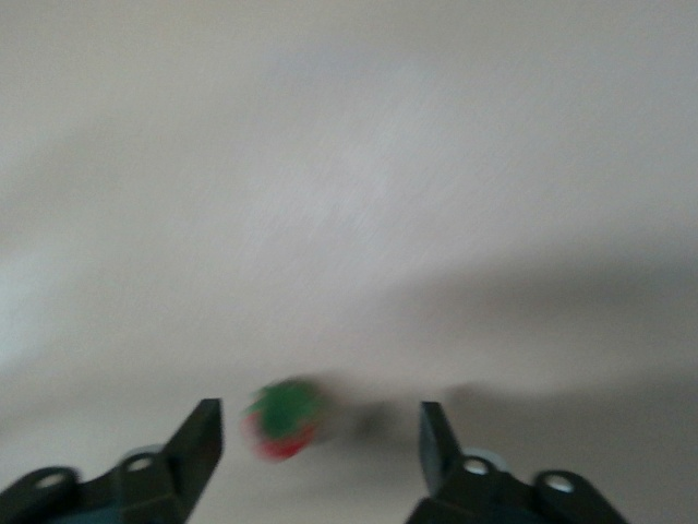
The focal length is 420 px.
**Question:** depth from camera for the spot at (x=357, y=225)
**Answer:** 0.181 m

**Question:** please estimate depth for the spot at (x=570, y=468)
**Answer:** 0.162 m

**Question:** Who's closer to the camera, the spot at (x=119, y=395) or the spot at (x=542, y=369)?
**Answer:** the spot at (x=542, y=369)

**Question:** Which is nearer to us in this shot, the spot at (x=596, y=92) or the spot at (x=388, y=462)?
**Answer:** the spot at (x=596, y=92)

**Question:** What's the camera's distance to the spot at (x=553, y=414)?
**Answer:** 0.162 m

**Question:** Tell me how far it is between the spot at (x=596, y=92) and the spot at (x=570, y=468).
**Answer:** 0.142 m

